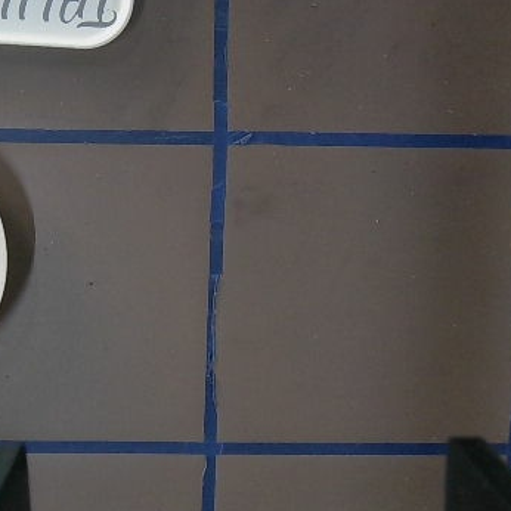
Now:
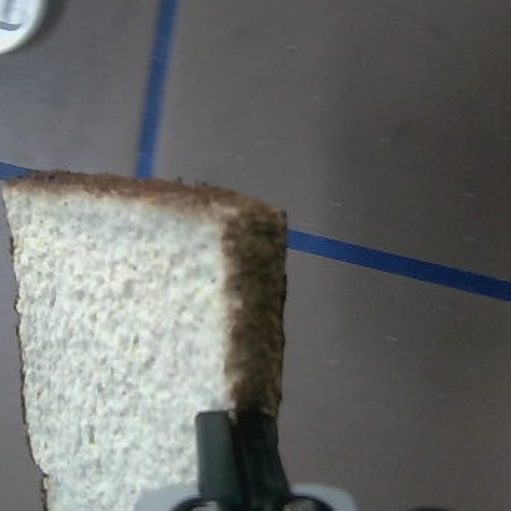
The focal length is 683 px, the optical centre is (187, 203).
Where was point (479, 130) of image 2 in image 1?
[442, 39]
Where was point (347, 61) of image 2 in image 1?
[351, 8]
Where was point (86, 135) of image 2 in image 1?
[173, 95]
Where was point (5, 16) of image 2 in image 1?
[100, 17]
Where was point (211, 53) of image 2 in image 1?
[258, 19]
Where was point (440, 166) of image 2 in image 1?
[423, 68]
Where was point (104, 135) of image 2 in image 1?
[187, 92]
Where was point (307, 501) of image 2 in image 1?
on the gripper
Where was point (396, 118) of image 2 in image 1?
[389, 41]
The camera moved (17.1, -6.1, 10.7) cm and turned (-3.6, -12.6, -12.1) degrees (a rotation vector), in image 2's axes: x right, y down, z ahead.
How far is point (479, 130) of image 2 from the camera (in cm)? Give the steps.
In image 1: (442, 39)
Lens distortion: small
With the camera's turn undone = (442, 39) rotated by (3.6, 12.6, 12.1) degrees = (676, 52)
Disparity in x = 676 − 479 = 197 px
Pixels from centre = 676 − 187 = 489 px
Depth = (focal length × move right − pixels from centre × move ahead) / disparity = (683 × 17.1 − 489 × 10.7) / 197 = (11679.3 − 5232.3) / 197 = 6447 / 197 = 32.7 cm
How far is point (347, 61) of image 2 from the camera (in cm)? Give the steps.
In image 1: (351, 8)
Lens distortion: small
With the camera's turn undone = (351, 8) rotated by (3.6, 12.6, 12.1) degrees = (574, 1)
Disparity in x = 574 − 347 = 227 px
Pixels from centre = 574 − 187 = 387 px
Depth = (focal length × move right − pixels from centre × move ahead) / disparity = (683 × 17.1 − 387 × 10.7) / 227 = (11679.3 − 4140.9) / 227 = 7538.4 / 227 = 33.2 cm
